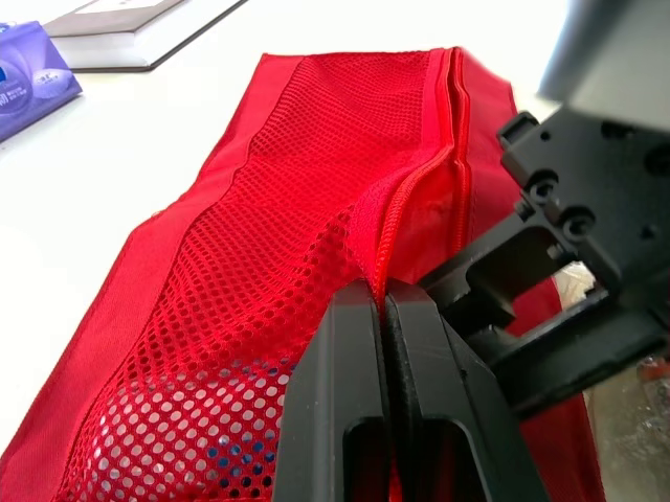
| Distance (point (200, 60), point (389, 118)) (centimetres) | 26 |
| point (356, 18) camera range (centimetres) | 39 |
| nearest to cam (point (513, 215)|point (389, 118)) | point (513, 215) |
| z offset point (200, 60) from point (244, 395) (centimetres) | 28 |
